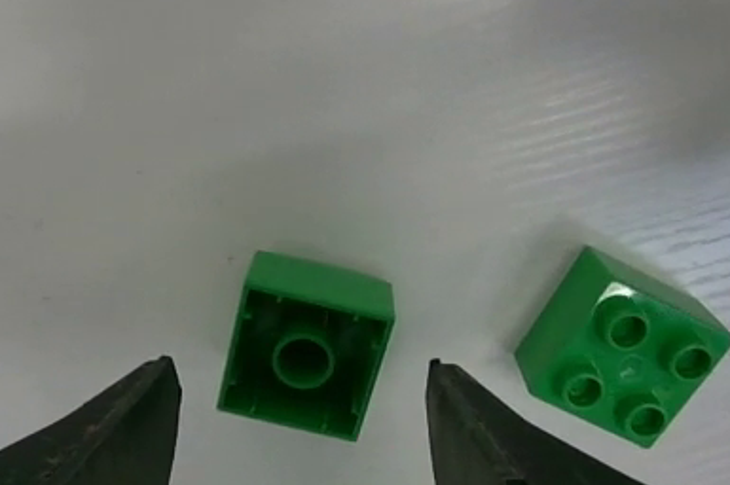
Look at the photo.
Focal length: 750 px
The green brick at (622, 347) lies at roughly 15.2 cm from the camera.
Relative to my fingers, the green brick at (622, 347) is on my right.
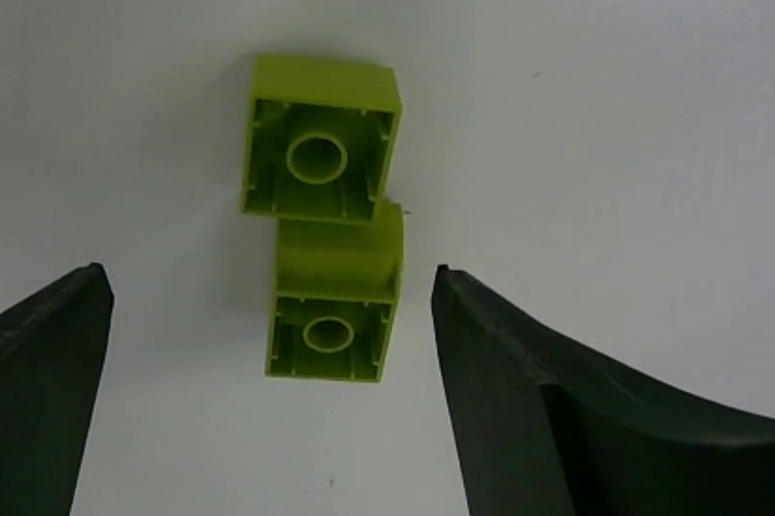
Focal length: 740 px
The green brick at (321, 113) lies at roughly 15.6 cm from the camera.
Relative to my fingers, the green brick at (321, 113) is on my right.
